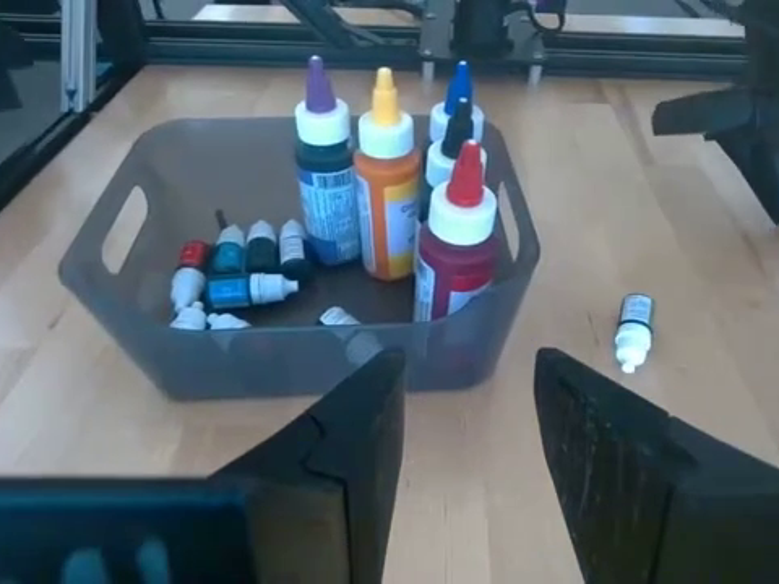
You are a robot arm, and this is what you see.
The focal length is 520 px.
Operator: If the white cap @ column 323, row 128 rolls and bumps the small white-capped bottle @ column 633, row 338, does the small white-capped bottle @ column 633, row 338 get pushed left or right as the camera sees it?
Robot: right
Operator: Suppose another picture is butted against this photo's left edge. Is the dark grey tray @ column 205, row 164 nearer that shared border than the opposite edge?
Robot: yes
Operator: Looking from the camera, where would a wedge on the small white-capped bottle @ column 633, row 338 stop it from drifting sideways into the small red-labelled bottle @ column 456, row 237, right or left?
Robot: left
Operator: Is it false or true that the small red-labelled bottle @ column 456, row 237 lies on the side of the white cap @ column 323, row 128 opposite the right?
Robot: false
